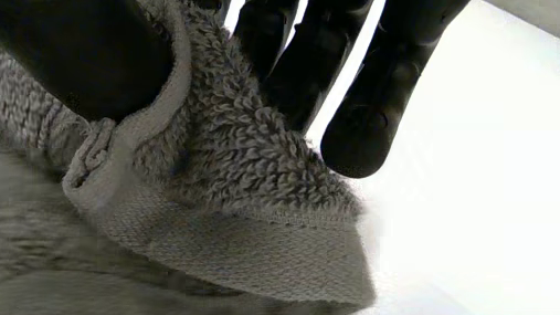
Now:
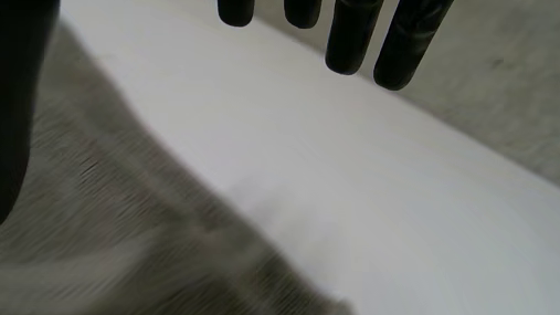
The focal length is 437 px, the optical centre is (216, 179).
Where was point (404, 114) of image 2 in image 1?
[520, 32]
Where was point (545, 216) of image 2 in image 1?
out of view
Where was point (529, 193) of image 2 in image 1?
out of view
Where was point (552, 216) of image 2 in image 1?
out of view
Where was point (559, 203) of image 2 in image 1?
out of view
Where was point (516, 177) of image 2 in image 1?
out of view
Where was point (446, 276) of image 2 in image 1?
out of view
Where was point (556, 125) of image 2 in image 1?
out of view
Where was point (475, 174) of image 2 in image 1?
out of view
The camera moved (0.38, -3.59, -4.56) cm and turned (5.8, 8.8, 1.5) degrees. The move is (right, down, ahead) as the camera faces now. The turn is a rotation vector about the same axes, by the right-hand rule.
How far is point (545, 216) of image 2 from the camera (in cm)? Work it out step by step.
In image 1: out of view, so can't triangulate
Estimated depth ≈ 52.7 cm
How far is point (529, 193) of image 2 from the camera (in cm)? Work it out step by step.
In image 1: out of view, so can't triangulate
Estimated depth ≈ 55.7 cm
